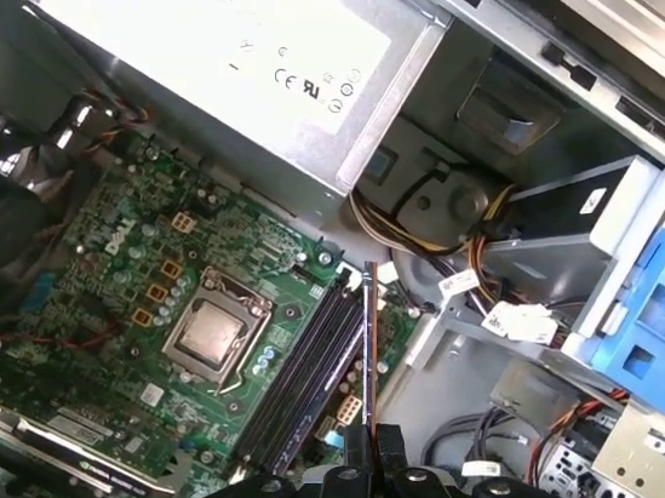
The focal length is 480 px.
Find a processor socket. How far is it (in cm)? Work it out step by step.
Location: (224, 320)
Edges: (194, 374), (242, 285)
Size in the image = √((242 - 194)² + (374 - 285)²) = 101 px
Actual size ≈ 6.8 cm
Distance from the camera = focal length · actual size / size in the image = 480 · 6.8 / 101 = 32.3 cm
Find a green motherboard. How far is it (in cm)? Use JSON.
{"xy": [145, 348], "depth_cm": 32.0}
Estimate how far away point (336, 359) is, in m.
0.32
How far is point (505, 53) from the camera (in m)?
0.18
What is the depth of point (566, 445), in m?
0.36
